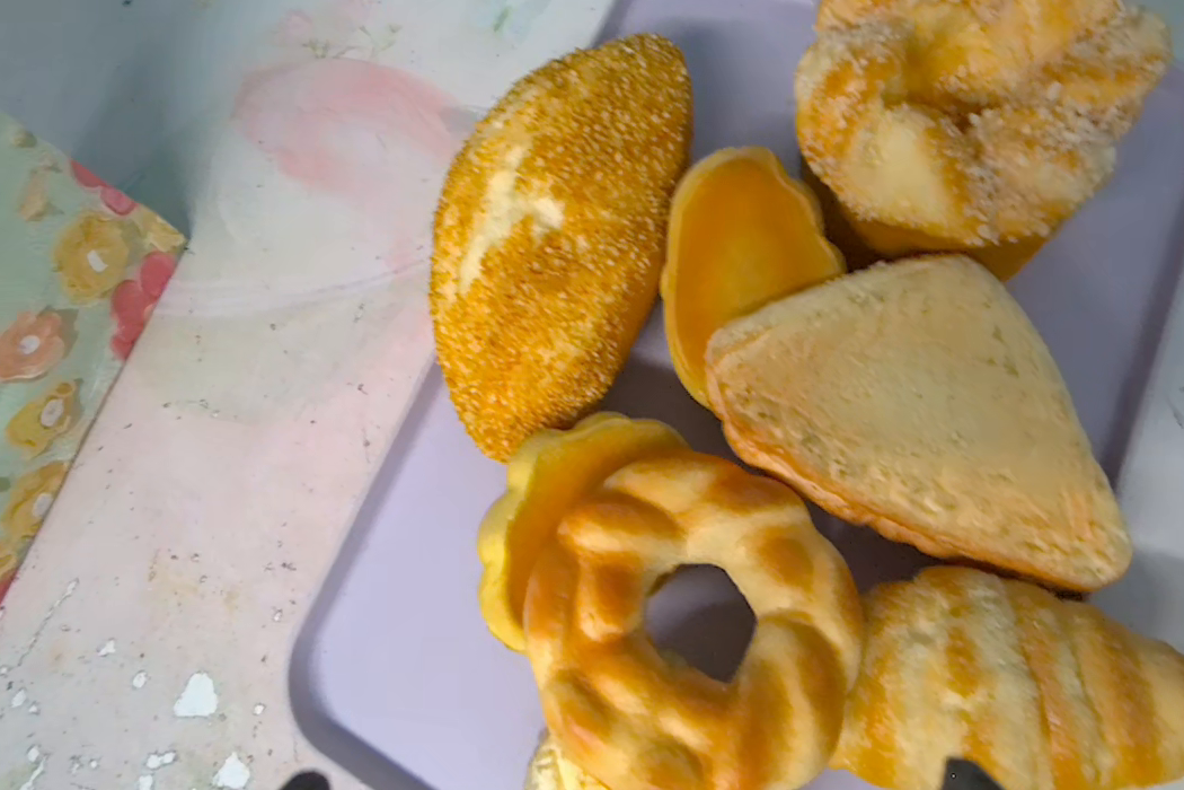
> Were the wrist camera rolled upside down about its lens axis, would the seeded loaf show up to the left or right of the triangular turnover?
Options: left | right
right
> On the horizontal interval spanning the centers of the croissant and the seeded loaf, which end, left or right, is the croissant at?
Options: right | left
right
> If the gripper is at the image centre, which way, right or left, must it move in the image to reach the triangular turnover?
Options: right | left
right
